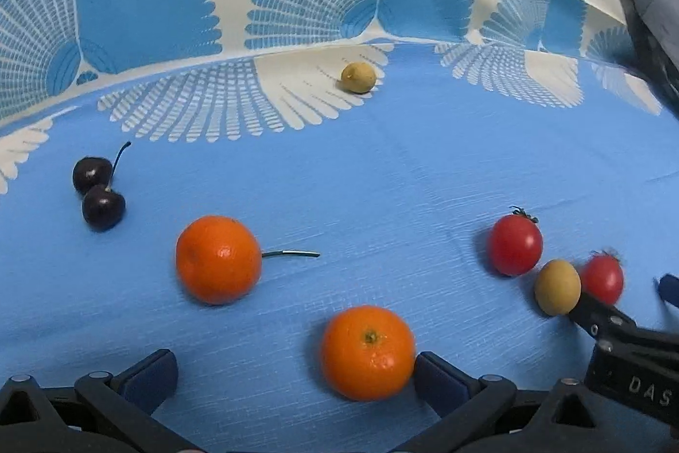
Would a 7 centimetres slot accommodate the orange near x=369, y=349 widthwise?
Yes.

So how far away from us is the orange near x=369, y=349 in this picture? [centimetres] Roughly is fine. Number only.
13

